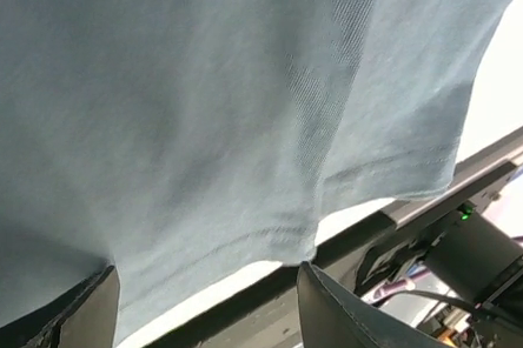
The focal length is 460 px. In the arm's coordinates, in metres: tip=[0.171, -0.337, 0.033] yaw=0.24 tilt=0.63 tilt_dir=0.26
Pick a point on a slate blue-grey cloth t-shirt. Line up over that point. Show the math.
Slate blue-grey cloth t-shirt: pixel (58, 105)
Spot straight below the gripper: (168, 231)
Gap right in the image ~ -0.024 m
Gap up in the image ~ 0.063 m
Image right, in the arm's axes = (cos(yaw), sin(yaw)) = (cos(0.24), sin(0.24)) = (0.971, 0.238)
Image up, in the arm's axes = (-sin(yaw), cos(yaw)) = (-0.238, 0.971)
Move = gap right * image right + gap up * image up = -0.024 * (0.971, 0.238) + 0.063 * (-0.238, 0.971) = (-0.038, 0.055) m
Target = tip + move = (0.171, -0.337) + (-0.038, 0.055) = (0.133, -0.282) m
Distance to move = sqrt((-0.038)**2 + 0.055**2) = 0.067 m
Lined up before the move (within 0.02 m)? 0.067 >= 0.02, so no
